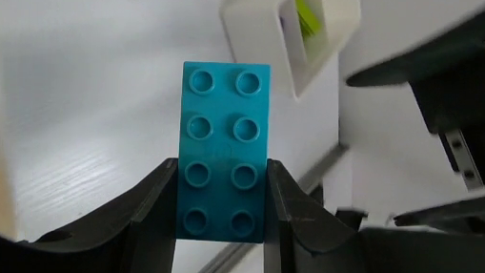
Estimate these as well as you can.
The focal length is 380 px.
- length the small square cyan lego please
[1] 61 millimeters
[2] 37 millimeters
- [1] 61 millimeters
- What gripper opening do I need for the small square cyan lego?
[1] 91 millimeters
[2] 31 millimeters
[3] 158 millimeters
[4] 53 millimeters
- [2] 31 millimeters
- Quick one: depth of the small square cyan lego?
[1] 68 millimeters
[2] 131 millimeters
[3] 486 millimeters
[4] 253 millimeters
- [2] 131 millimeters
